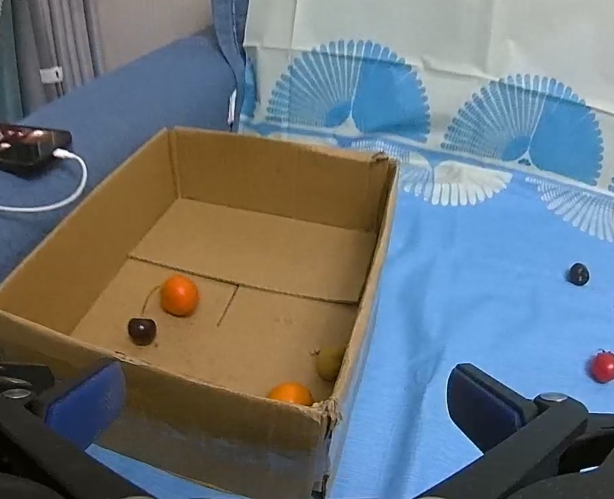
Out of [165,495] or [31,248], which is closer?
[165,495]

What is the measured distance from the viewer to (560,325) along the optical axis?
0.500 meters

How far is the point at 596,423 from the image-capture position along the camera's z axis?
81mm

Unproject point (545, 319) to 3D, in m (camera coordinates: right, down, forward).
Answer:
(0.265, 0.078, 0.508)

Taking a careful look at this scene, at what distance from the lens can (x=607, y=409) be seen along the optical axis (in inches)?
16.04

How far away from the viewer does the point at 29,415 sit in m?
0.078

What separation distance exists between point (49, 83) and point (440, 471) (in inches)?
36.96

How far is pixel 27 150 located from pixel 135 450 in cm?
30.8

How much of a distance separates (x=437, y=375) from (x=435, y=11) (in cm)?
54.2

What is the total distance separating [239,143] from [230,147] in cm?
1.3

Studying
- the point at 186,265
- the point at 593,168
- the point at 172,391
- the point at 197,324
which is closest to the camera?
the point at 172,391

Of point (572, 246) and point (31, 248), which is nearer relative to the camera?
point (31, 248)

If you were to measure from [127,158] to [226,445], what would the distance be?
35.2cm

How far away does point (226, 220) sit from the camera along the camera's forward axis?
0.594m

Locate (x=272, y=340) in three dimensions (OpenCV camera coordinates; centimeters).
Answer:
(-3.1, 8.3, 45.5)

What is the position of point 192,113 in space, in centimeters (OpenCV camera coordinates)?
(-16.0, -19.2, 67.7)

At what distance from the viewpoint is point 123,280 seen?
19.83 inches

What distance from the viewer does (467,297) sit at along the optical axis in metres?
0.536

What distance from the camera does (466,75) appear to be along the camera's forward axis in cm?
71.0

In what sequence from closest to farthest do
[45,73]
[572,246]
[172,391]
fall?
[172,391] → [572,246] → [45,73]

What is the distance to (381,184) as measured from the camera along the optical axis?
54.4 centimetres

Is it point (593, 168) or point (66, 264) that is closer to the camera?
point (66, 264)

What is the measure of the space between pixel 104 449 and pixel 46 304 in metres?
0.137
